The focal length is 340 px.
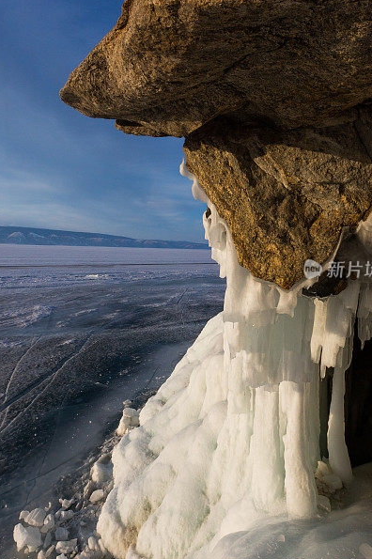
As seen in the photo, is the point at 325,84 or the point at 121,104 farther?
the point at 121,104

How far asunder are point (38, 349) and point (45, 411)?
5.04 metres

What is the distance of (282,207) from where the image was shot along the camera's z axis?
117 inches

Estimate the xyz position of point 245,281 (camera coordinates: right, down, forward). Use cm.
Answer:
(63, 2, 347)

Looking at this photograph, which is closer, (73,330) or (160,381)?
(160,381)

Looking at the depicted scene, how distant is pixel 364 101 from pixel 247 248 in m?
1.53

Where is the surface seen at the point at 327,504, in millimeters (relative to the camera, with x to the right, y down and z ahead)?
(1483, 2353, 3516)

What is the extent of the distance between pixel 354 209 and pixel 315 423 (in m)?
2.53

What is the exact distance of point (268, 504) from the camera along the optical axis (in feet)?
12.0

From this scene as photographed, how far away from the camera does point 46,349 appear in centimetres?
1362

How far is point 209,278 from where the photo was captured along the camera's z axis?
3730 cm

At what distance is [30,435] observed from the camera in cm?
794

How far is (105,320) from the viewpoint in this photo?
17.8m

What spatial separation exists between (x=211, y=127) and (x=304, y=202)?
3.51ft

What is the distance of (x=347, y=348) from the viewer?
12.3 feet

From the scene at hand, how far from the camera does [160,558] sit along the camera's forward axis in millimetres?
4477

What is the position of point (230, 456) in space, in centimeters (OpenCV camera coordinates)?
(61, 239, 460)

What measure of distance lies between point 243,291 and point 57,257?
241 ft

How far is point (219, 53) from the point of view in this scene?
1991 mm

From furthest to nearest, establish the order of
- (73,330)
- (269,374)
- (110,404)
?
(73,330) → (110,404) → (269,374)

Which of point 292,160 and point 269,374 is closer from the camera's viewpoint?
point 292,160

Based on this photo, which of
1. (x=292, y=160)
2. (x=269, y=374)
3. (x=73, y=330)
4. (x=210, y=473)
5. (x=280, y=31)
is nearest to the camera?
(x=280, y=31)

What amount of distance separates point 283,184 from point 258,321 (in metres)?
1.40
